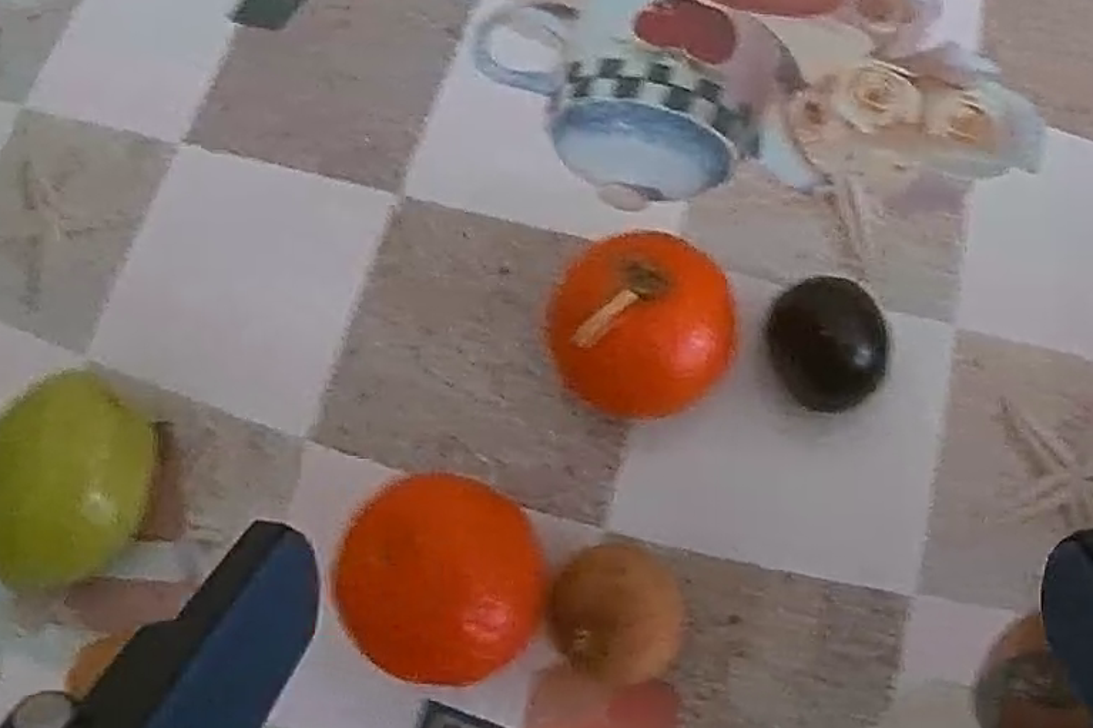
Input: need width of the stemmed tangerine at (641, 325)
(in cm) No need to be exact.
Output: 4 centimeters
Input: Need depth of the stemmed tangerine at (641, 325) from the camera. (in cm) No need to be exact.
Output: 16 centimeters
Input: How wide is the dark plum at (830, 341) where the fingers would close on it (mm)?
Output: 25 millimeters
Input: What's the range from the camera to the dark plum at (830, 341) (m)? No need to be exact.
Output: 0.17 meters
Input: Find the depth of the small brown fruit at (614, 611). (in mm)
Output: 148 millimeters
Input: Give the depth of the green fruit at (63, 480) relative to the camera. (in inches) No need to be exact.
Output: 5 inches
